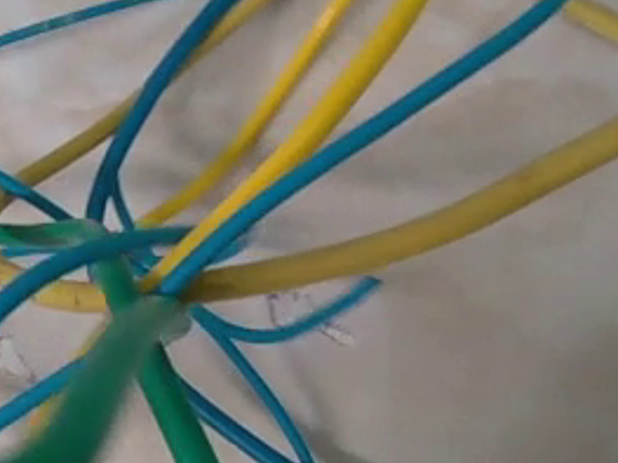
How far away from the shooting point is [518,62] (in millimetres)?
144

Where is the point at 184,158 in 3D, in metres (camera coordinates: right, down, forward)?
(-0.021, -0.012, 0.156)

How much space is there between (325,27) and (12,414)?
3.23 inches

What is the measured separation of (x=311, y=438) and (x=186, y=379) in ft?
0.074

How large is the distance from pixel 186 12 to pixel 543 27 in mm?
61

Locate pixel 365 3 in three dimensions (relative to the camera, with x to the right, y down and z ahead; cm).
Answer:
(0.9, -3.7, 15.4)

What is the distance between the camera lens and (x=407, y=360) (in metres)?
0.138

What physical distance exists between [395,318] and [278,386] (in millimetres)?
21

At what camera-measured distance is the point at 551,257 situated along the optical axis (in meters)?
0.136

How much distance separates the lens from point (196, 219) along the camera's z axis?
152mm

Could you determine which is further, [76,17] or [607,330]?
[76,17]

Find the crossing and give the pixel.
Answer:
(123,280)

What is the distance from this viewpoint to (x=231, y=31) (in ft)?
0.522

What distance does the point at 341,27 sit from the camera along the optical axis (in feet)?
0.506

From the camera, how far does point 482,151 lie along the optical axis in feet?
0.467

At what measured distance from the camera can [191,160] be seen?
6.14 inches

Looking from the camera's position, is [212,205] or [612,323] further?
[212,205]
